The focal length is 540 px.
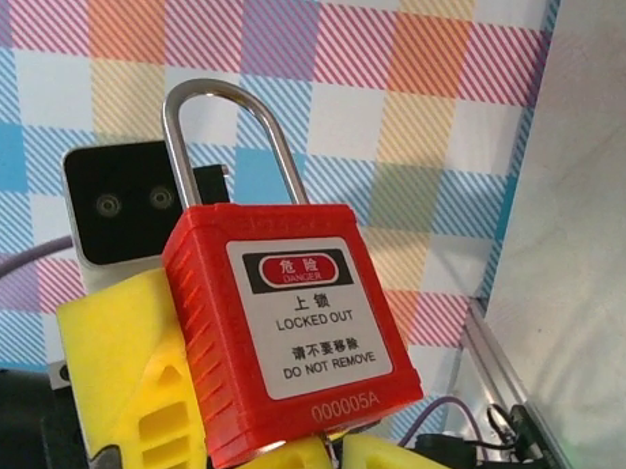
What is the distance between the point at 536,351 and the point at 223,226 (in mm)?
503

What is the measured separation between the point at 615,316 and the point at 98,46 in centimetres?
60.8

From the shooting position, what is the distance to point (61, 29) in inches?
24.96

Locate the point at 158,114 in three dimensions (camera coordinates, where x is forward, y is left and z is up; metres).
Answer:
(0.665, 0.188, 0.145)

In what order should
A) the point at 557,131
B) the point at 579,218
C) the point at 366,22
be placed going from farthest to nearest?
the point at 366,22 → the point at 557,131 → the point at 579,218

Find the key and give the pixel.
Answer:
(334,443)

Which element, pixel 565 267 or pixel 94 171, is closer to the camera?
pixel 94 171

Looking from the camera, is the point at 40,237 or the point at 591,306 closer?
the point at 591,306

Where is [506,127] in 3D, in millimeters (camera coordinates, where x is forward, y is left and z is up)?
(662, -242, 134)

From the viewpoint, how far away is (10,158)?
687 mm

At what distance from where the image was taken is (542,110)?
57.4 cm

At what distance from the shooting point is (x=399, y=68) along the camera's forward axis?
64.2 cm

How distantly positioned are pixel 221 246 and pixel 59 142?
2.175 feet

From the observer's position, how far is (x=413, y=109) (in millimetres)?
658

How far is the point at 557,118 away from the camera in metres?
0.534

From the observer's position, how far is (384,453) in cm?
8.0

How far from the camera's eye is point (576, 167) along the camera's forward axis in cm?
48.5

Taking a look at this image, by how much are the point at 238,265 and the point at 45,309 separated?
76.4 centimetres
